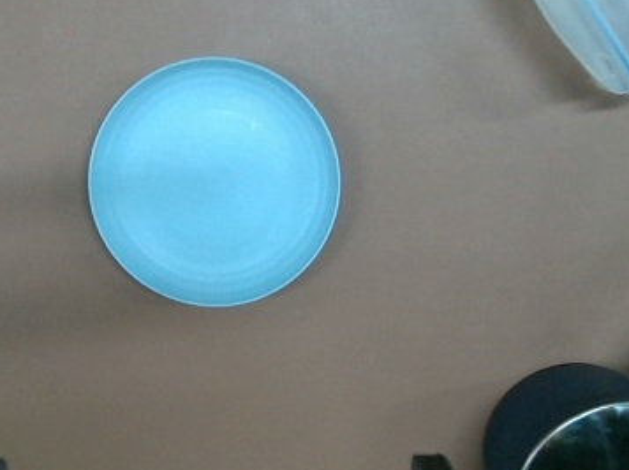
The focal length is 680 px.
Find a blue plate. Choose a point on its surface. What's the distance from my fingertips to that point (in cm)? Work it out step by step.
Where the fingertips would meet: pixel (213, 465), depth ≈ 16.4 cm
Blue plate: pixel (212, 162), depth ≈ 55.6 cm
Ahead = object depth − fingertip depth = 55.6 − 16.4 = 39.2 cm
Right of the fingertips ≈ -2.6 cm
Down from the fingertips ≈ -10.4 cm
Total distance = √(ahead² + right² + down²) = √(39.2² + (-2.6)² + (-10.4)²) = 40.6 cm
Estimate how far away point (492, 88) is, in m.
0.552
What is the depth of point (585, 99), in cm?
55.5
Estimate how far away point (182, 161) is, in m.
0.555
